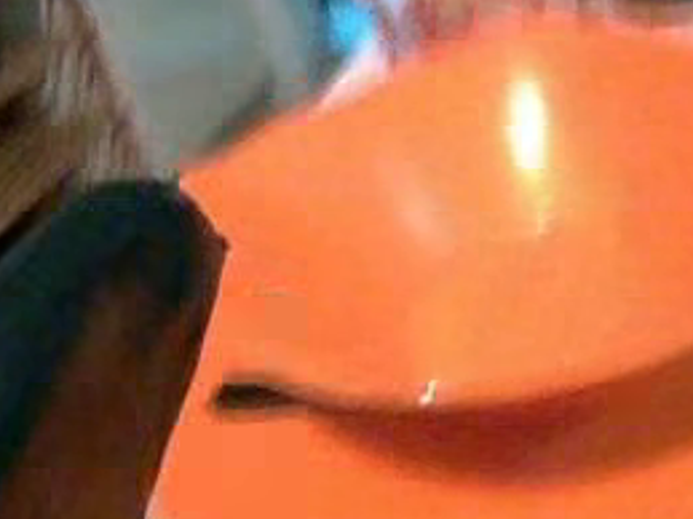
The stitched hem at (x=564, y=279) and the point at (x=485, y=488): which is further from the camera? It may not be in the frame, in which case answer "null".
null
How far apart, point to point, are the point at (x=544, y=314) and the point at (x=391, y=284), in centimetres? Leave out the unit.
4.7
